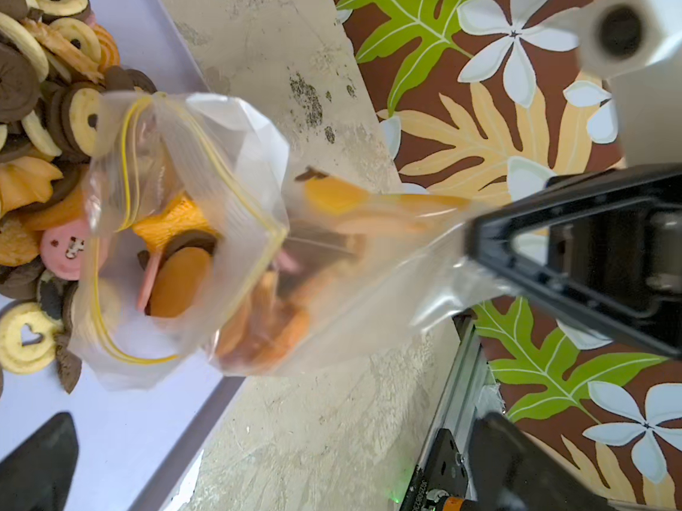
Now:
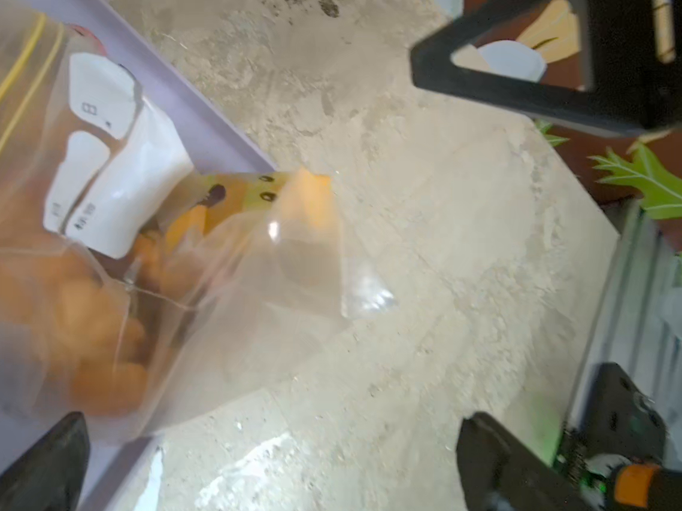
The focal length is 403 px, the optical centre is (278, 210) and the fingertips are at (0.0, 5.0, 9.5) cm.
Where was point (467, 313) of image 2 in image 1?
[376, 377]
